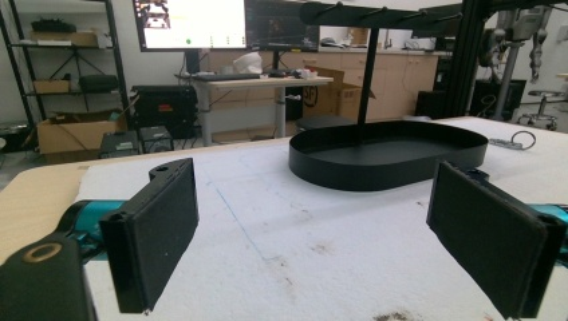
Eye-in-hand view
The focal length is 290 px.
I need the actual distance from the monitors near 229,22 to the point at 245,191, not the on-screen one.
1320mm
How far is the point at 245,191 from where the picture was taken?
324mm
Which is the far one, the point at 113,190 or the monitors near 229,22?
the monitors near 229,22
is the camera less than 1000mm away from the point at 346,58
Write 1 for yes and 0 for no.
0
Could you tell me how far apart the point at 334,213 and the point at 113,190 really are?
240mm
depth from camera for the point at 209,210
279mm
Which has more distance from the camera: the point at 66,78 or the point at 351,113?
the point at 66,78
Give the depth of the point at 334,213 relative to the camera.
282mm
